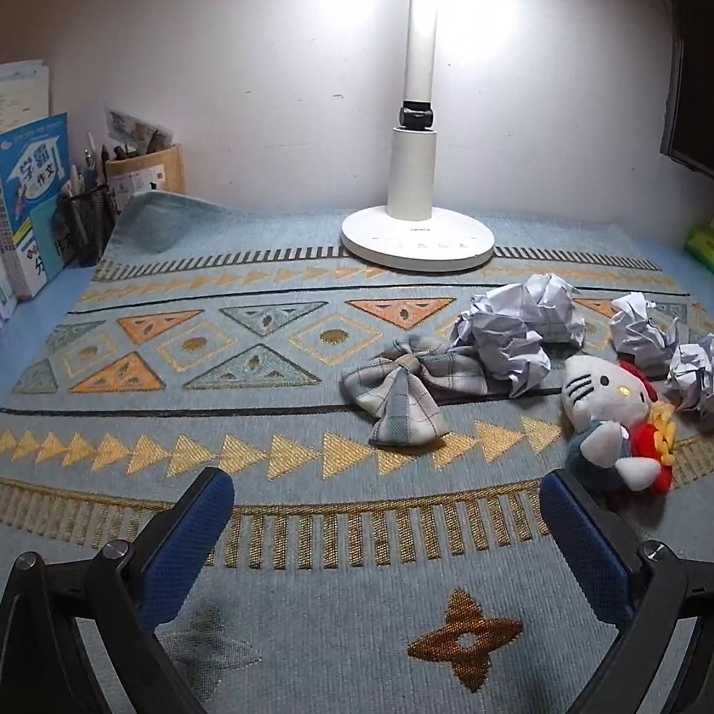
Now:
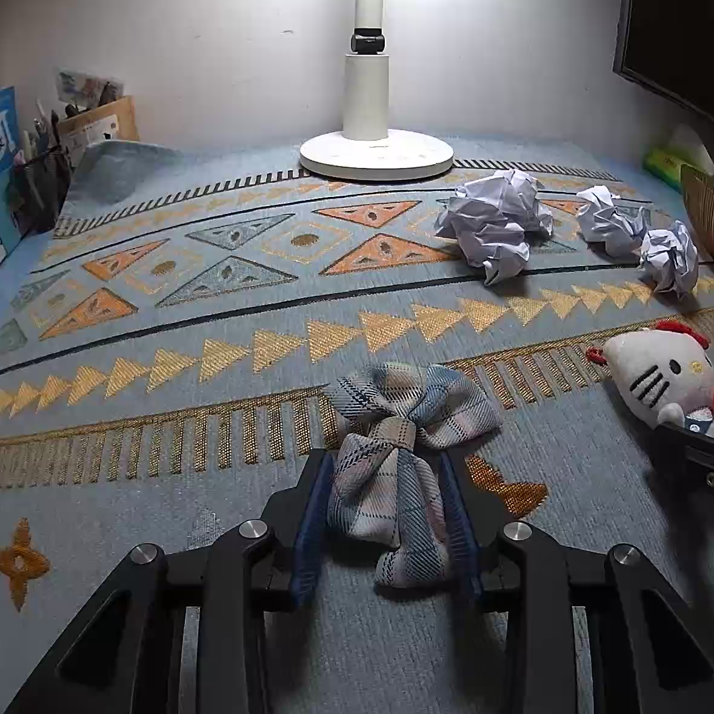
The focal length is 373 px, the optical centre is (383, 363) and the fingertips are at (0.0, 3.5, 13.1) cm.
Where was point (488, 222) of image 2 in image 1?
[513, 336]
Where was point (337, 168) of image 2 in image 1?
[375, 253]
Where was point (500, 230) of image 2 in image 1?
[524, 342]
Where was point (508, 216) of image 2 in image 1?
[529, 325]
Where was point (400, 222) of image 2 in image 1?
[431, 324]
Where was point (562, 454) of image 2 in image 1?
[545, 593]
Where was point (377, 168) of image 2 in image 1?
[414, 258]
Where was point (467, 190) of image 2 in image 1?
[491, 302]
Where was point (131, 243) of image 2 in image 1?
[167, 306]
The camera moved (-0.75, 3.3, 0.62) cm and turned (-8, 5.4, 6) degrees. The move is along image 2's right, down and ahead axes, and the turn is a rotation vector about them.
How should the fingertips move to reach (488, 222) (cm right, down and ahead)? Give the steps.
In image 1: (513, 336)
Lens distortion: too large to triangulate
Estimated depth ≈ 18.6 cm
Right of the camera ≈ 5.7 cm
Down from the camera ≈ -7.6 cm
From the fingertips = (right, down, depth) - fingertips = (5.7, -7.6, 18.6) - (0.0, 3.5, 13.1) = (5.7, -11.1, 5.5) cm
Between the fingers? no
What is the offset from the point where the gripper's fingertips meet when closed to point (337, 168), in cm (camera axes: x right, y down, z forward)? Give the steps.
In image 1: (375, 253)
Lens distortion: too large to triangulate
Estimated depth ≈ 28.5 cm
Right of the camera ≈ -3.9 cm
Down from the camera ≈ -16.6 cm
From the fingertips = (right, down, depth) - fingertips = (-3.9, -16.6, 28.5) - (0.0, 3.5, 13.1) = (-3.9, -20.1, 15.4) cm
Between the fingers? no
